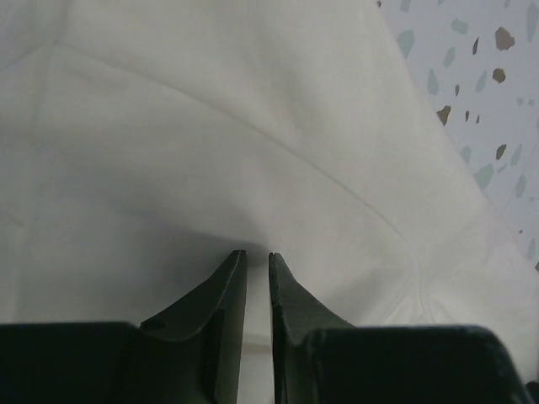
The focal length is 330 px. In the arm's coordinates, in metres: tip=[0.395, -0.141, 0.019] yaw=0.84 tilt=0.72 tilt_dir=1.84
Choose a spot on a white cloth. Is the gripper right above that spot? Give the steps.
White cloth: pixel (178, 134)
Going straight down, the gripper lands at: (249, 251)
Error right in the picture ≈ -0.030 m
Error up in the picture ≈ 0.055 m
Picture right, in the arm's axes = (cos(yaw), sin(yaw)) = (cos(0.84), sin(0.84)) = (0.667, 0.745)
Picture up, in the arm's axes = (-sin(yaw), cos(yaw)) = (-0.745, 0.667)
Move = error right × picture right + error up × picture up = -0.030 × (0.667, 0.745) + 0.055 × (-0.745, 0.667) = (-0.061, 0.014) m
Target = tip + move = (0.395, -0.141) + (-0.061, 0.014) = (0.334, -0.127) m
Length of the move = √((-0.061)² + 0.014²) = 0.063 m
Lined up (within 0.02 m)? 0.063 ≥ 0.02, so no
